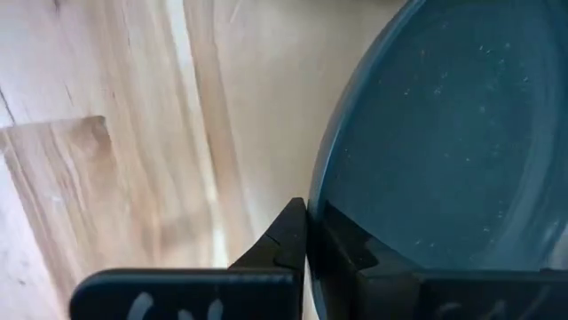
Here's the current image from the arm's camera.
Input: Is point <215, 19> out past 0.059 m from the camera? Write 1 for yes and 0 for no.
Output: 1
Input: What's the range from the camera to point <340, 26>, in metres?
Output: Around 0.161 m.
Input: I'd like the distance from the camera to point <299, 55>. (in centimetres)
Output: 16.0 cm.
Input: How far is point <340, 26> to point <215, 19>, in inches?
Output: It comes to 2.7 in.
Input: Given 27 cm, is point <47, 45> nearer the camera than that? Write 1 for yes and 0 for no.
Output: 1
